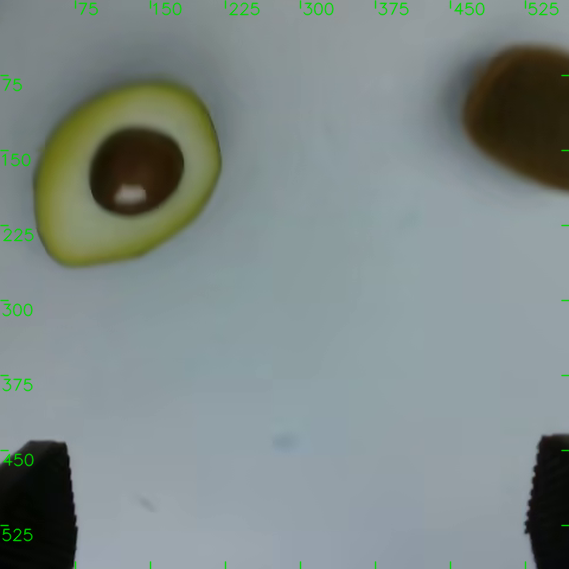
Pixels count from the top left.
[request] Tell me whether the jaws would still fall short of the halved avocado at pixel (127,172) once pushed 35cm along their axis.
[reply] no
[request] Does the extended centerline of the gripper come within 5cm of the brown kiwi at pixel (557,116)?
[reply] no
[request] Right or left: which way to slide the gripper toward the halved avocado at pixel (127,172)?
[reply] The halved avocado at pixel (127,172) is positioned to the gripper's left.
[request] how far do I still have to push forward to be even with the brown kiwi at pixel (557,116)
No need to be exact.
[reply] The remaining forward travel before the fingers are even with the brown kiwi at pixel (557,116) is 20cm.
